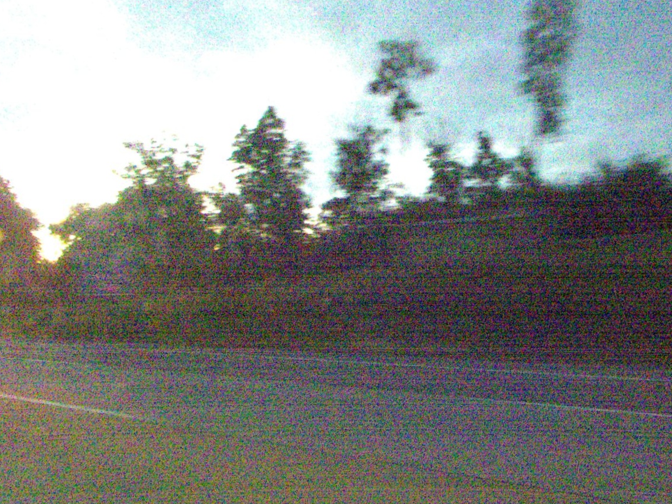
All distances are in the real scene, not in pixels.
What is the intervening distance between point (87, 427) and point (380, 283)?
18392mm

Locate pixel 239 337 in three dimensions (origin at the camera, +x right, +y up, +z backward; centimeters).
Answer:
(-399, -349, -2483)

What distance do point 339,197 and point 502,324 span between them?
60.9 meters

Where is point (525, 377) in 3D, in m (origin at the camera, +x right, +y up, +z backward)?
(3.90, -2.49, -11.38)

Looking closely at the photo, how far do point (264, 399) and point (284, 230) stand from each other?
6793 cm

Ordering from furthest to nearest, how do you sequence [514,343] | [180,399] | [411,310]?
1. [411,310]
2. [514,343]
3. [180,399]

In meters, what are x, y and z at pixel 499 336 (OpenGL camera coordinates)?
(5.47, -2.68, -18.64)

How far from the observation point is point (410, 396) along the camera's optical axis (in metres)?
9.26

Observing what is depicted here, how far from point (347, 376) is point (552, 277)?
11.3 metres

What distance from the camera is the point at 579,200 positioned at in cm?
5698

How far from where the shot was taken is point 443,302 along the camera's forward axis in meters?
21.5

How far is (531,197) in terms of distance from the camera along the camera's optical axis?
53.8 meters

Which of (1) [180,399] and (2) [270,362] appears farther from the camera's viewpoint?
(2) [270,362]

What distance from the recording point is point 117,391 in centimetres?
1025

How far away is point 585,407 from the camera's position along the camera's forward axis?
7.93 metres

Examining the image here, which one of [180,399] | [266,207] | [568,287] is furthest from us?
[266,207]

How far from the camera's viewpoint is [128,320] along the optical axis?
107 ft

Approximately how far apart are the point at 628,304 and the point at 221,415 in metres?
14.1

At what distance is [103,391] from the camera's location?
33.3ft

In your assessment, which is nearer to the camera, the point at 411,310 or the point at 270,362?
the point at 270,362

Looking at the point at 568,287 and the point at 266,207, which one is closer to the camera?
the point at 568,287

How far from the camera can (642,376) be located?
1136cm

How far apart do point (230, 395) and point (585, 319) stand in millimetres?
12689
